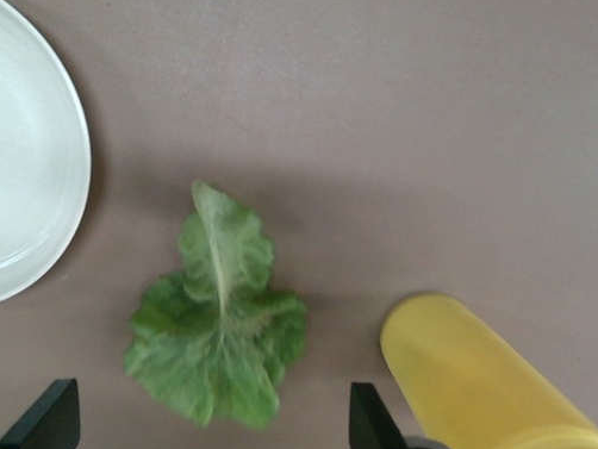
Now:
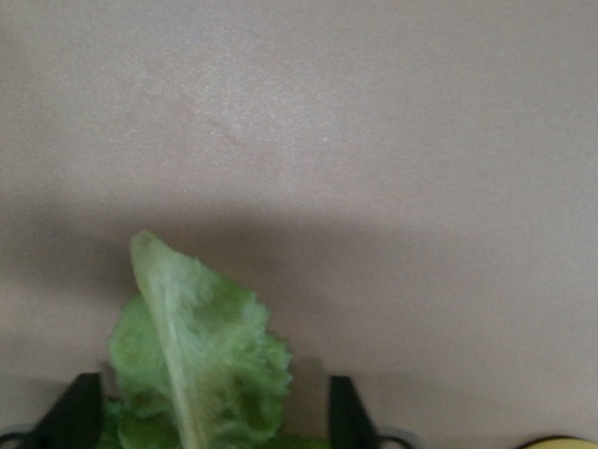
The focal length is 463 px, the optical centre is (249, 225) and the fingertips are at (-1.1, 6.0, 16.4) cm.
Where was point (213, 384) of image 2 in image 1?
[232, 257]
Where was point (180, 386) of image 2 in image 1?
[216, 256]
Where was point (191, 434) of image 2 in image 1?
[221, 282]
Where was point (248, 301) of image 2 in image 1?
[250, 215]
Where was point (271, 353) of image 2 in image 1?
[263, 243]
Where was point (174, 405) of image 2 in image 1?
[212, 268]
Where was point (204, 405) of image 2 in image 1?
[228, 267]
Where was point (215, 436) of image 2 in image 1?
[234, 285]
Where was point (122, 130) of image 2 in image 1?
[180, 123]
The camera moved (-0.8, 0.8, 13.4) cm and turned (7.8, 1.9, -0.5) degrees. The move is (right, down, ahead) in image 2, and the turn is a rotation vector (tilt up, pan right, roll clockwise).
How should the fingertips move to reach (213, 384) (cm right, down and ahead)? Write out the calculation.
Same point in image 1: (232, 257)
Lens distortion: small
Corrected for the turn = (232, 257) rotated by (-7.8, -1.9, 0.5) degrees = (216, 321)
Shift in y = 321 − 384 = -63 px
Pixels from centre = 321 − 225 = 96 px
Depth = (focal length × move down − pixels from centre × move ahead) / shift = (463 × 0.8 − 96 × 13.4) / (-63) = (370.4 − 1286.4) / (-63) = -916 / (-63) = 14.5 cm
Right of the camera = (x − centre x) × depth / focal length = (213 − 249) × 14.5 / 463 = -1.1 cm
Down from the camera = (y − centre y) × depth / focal length = (384 − 225) × 14.5 / 463 = 5.0 cm
From the fingertips = (right, down, depth) − fingertips = (-1.1, 5.0, 14.5) − (-1.1, 6.0, 16.4) = (0.0, -1.0, -1.9) cm
Between the fingers? maybe
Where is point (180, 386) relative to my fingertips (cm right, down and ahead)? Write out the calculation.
Same point in image 1: (216, 256)
Lens distortion: small
Corrected for the turn = (216, 256) rotated by (-7.8, -1.9, 0.5) degrees = (199, 320)
Shift in y = 320 − 386 = -66 px
Pixels from centre = 320 − 225 = 95 px
Depth = (focal length × move down − pixels from centre × move ahead) / shift = (463 × 0.8 − 95 × 13.4) / (-66) = (370.4 − 1273) / (-66) = -902.6 / (-66) = 13.7 cm
Right of the camera = (x − centre x) × depth / focal length = (180 − 249) × 13.7 / 463 = -2.0 cm
Down from the camera = (y − centre y) × depth / focal length = (386 − 225) × 13.7 / 463 = 4.8 cm
From the fingertips = (right, down, depth) − fingertips = (-2.0, 4.8, 13.7) − (-1.1, 6.0, 16.4) = (-0.9, -1.2, -2.7) cm
Between the fingers? maybe
